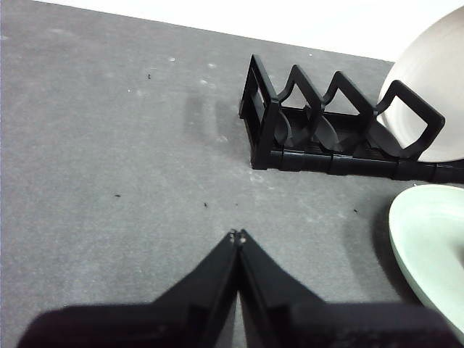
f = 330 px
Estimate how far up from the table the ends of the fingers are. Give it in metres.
Around 0.098 m
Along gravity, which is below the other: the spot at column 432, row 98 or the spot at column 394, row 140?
The spot at column 394, row 140
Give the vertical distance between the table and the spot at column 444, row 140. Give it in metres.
Around 0.049 m
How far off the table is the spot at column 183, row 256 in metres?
Around 0.000 m
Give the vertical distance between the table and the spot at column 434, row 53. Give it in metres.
Around 0.111 m
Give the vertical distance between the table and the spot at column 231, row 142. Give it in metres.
Around 0.000 m
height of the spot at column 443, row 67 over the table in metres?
Around 0.101 m
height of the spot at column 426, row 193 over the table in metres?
Around 0.024 m
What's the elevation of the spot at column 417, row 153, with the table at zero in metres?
Around 0.034 m
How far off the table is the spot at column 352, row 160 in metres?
Around 0.018 m
